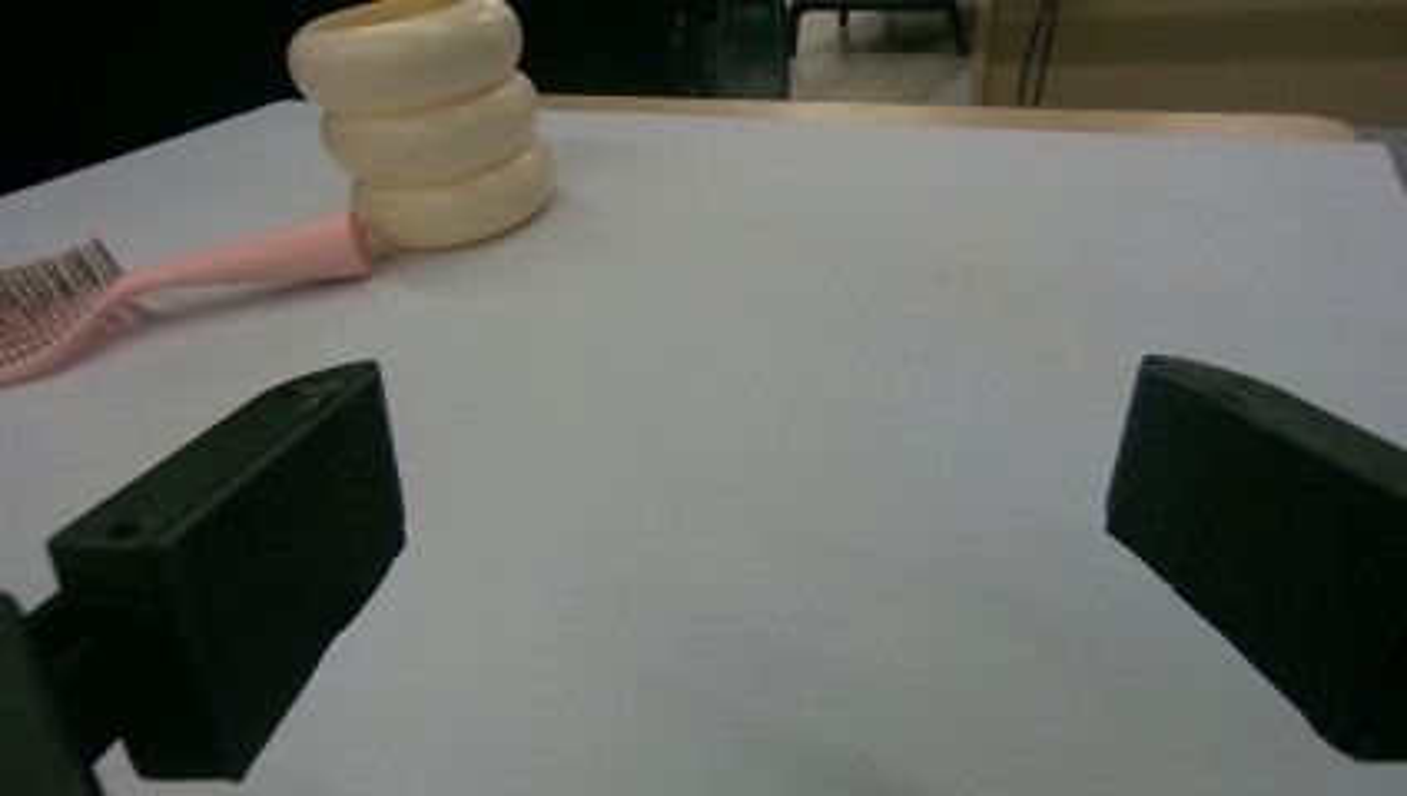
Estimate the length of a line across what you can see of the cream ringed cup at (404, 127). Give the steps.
Physical size ≈ 9.9 cm
Opposite edges: (326, 147), (535, 95)
Size in pixels = sqrt((535 - 326)^2 + (147 - 95)^2) = 215 px
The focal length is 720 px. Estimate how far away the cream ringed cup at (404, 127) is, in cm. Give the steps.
Depth = focal length * physical size / size in pixels = 720 * 9.9 / 215 = 33.2 cm
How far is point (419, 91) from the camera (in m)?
0.304
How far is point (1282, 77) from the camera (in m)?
1.196
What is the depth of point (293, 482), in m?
0.069
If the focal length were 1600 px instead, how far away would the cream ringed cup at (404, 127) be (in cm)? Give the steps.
Depth = focal length * physical size / size in pixels = 1600 * 9.9 / 215 = 73.7 cm
